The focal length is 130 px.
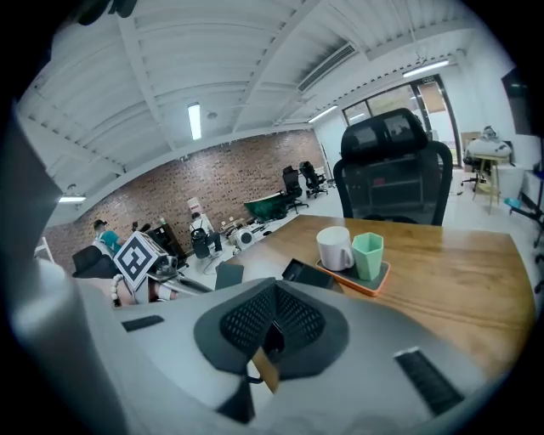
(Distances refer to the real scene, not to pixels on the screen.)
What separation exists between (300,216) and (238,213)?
110.42 inches

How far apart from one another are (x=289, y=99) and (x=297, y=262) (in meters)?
3.594

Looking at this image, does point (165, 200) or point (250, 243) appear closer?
point (250, 243)

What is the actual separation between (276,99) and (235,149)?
1629 mm

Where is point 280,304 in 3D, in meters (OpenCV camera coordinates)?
(0.005, 0.071, 0.091)

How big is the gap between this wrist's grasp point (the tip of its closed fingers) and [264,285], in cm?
1.6

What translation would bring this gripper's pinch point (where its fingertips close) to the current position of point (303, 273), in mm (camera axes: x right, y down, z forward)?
(67, 63, 134)

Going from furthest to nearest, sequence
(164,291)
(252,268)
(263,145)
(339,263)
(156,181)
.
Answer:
(263,145) > (156,181) > (252,268) > (339,263) > (164,291)

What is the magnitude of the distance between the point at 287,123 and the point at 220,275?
4.629m

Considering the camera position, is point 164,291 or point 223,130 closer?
point 164,291

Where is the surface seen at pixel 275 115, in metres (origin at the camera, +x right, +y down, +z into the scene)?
(0.047, -2.782, 2.970)

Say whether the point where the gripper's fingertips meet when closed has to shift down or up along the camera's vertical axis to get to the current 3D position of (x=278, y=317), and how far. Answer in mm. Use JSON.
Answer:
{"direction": "down", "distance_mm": 33}

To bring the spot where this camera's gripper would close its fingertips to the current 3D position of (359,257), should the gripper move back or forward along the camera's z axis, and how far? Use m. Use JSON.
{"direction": "forward", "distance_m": 0.112}

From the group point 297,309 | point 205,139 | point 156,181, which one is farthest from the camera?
point 205,139

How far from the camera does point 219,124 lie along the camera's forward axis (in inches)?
102.69

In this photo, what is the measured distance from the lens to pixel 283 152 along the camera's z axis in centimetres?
375.3

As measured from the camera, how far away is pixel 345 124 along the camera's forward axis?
116.63 inches

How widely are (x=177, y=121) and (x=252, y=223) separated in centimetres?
279.9

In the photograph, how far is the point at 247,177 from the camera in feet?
11.091

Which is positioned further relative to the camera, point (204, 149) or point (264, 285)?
point (204, 149)

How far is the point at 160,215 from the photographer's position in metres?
2.470

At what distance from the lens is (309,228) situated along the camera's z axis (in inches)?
23.41

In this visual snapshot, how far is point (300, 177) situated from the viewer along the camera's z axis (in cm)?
352.5

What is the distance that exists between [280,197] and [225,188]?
143.4 centimetres

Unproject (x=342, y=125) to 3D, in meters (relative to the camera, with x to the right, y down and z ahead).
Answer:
(2.039, -2.700, 3.043)

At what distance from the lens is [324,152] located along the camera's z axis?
409.8 cm

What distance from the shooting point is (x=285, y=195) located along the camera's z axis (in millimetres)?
3050
